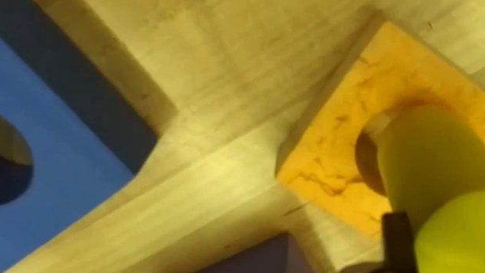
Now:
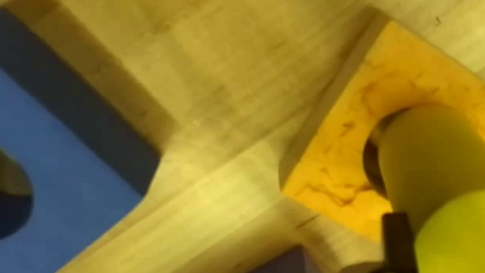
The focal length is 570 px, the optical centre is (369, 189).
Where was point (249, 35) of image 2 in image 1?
[248, 28]
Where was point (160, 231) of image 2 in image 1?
[155, 208]
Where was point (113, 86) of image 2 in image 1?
[118, 68]
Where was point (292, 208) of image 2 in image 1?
[283, 195]
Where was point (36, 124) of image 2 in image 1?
[39, 100]
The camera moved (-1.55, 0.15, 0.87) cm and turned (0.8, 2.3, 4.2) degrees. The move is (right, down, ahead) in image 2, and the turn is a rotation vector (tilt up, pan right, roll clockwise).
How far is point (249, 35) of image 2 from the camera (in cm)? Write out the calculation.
In image 1: (248, 28)
Lens distortion: small
Without the rotation = (248, 28) rotated by (-0.8, -2.3, -4.2) degrees = (213, 45)
Shift in x = 213 - 249 = -36 px
Pixels from centre = 213 - 369 = -156 px
Depth = (focal length * move right - pixels from centre * move ahead) / shift = (570 * (-1.55) - (-156) * 0.87) / (-36) = (-883.5 - (-135.72)) / (-36) = -747.78 / (-36) = 20.8 cm
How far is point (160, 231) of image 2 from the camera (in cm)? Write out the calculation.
In image 1: (155, 208)
Lens distortion: small
Without the rotation = (155, 208) rotated by (-0.8, -2.3, -4.2) degrees = (131, 233)
Shift in x = 131 - 160 = -29 px
Pixels from centre = 131 - 369 = -238 px
Depth = (focal length * move right - pixels from centre * move ahead) / shift = (570 * (-1.55) - (-238) * 0.87) / (-29) = (-883.5 - (-207.06)) / (-29) = -676.44 / (-29) = 23.3 cm
